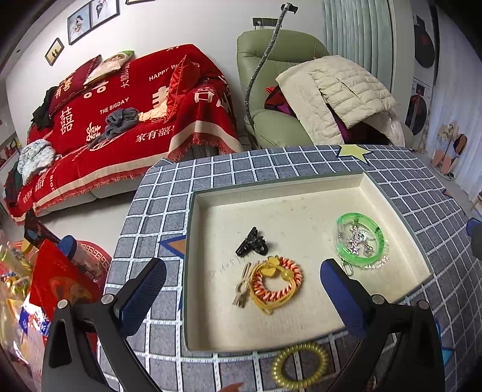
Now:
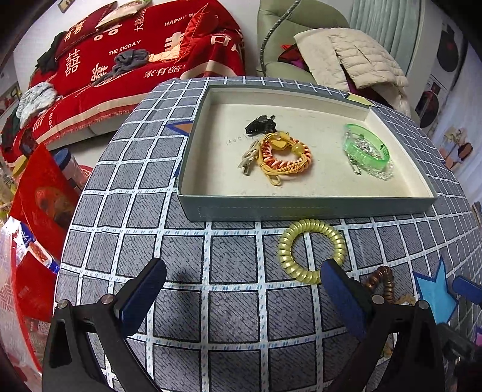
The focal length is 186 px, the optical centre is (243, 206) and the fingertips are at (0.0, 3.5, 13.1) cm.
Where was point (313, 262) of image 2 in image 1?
[301, 373]
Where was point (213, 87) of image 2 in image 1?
[199, 192]
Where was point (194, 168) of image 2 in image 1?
[195, 310]
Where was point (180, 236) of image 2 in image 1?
[194, 363]
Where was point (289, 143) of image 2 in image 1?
[278, 269]
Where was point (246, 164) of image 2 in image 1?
[239, 300]
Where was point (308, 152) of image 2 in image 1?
[298, 273]
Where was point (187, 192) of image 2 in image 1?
[193, 346]
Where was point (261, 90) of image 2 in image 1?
[249, 188]
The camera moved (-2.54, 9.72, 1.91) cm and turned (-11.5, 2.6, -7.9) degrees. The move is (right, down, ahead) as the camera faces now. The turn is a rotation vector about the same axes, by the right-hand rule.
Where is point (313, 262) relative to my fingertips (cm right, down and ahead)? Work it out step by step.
Same point in image 1: (301, 373)
Lens distortion: too large to triangulate
Estimated depth ≈ 13.2 cm
Right of the camera ≈ 5.4 cm
Down from the camera ≈ 4.3 cm
From the fingertips = (right, down, depth) - fingertips = (5.4, 4.3, 13.2) - (0.0, 3.5, 13.1) = (5.4, 0.8, 0.1) cm
Between the fingers? no
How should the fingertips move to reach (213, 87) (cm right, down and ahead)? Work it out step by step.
Same point in image 1: (199, 192)
Lens distortion: too large to triangulate
Estimated depth ≈ 23.7 cm
Right of the camera ≈ -4.6 cm
Down from the camera ≈ -18.0 cm
From the fingertips = (right, down, depth) - fingertips = (-4.6, -18.0, 23.7) - (0.0, 3.5, 13.1) = (-4.6, -21.5, 10.6) cm
Between the fingers? no
